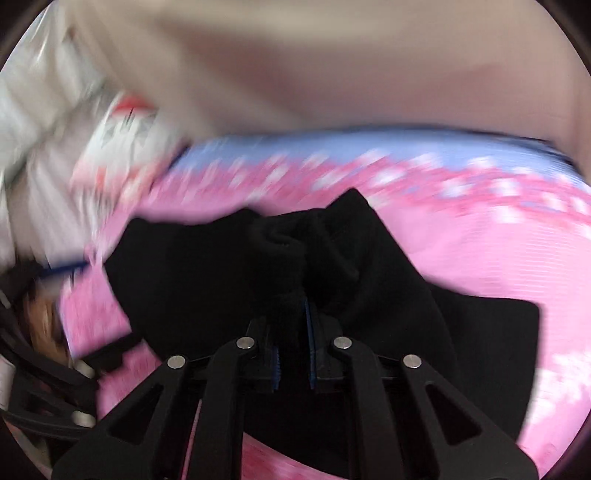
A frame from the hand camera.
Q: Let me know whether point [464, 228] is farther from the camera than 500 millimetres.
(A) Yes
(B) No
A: (B) No
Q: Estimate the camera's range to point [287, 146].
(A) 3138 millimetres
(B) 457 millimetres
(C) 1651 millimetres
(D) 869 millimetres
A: (B) 457 millimetres
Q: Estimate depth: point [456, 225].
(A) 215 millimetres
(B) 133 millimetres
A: (A) 215 millimetres
